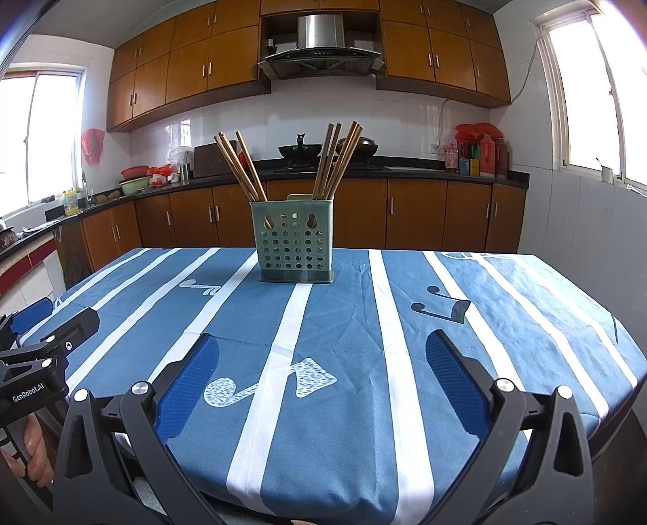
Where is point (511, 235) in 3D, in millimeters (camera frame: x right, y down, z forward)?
(1456, -209, 1528)

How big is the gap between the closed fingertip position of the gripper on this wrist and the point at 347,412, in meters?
0.12

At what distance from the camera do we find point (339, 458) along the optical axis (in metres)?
0.15

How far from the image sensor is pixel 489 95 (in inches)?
51.14

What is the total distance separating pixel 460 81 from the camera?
129.0 cm

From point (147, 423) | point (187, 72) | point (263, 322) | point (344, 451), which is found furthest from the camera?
point (187, 72)

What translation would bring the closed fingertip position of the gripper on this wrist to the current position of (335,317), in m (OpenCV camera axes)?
(0.015, 0.038, 0.206)

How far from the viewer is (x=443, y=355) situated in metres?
0.10

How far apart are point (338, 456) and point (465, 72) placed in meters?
2.22

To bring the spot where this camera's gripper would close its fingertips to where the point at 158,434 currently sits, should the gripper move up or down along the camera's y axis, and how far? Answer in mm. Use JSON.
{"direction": "down", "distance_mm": 17}

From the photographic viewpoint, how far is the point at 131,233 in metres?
1.52

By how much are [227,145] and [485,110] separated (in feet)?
8.06

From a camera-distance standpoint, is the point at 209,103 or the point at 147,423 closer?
the point at 147,423

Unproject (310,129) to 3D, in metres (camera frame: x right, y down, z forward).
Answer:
(-0.103, -1.089, 1.838)

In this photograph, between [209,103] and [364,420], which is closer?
[364,420]

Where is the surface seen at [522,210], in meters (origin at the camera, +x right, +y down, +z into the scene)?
(1.539, -0.405, 1.444)

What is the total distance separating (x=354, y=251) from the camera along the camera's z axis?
565 mm

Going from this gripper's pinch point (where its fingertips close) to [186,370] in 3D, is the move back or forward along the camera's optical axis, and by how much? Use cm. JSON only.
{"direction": "back", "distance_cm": 4.8}

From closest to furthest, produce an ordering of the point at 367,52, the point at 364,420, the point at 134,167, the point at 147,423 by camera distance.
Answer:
the point at 147,423 < the point at 364,420 < the point at 367,52 < the point at 134,167

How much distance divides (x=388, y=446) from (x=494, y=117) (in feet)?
8.38

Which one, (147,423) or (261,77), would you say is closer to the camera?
(147,423)

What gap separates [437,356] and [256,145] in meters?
2.16

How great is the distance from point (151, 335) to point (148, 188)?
6.910 feet

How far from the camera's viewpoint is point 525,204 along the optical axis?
141.9cm

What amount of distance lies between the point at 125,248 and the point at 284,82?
1849 millimetres

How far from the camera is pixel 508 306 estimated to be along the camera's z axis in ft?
1.07

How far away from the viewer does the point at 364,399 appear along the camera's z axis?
0.685ft
